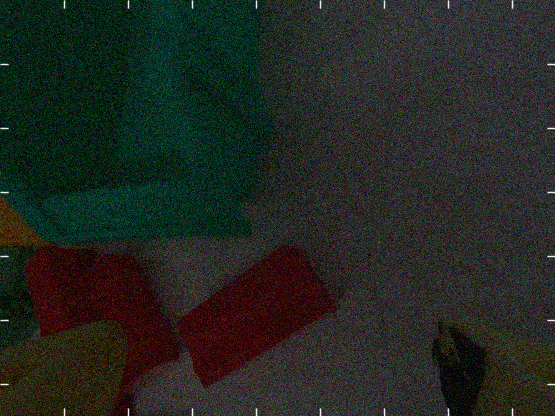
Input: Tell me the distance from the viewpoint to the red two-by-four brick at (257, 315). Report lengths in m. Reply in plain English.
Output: Its depth is about 0.138 m.
